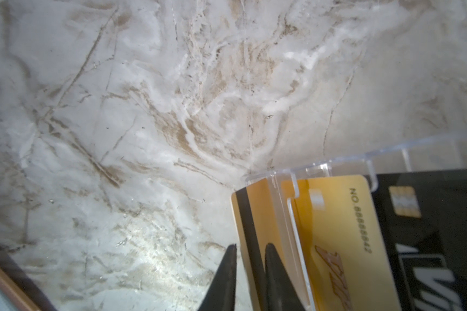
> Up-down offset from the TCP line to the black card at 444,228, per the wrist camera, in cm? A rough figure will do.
Up by 4cm.
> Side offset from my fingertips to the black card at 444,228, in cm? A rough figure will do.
Right by 6cm.
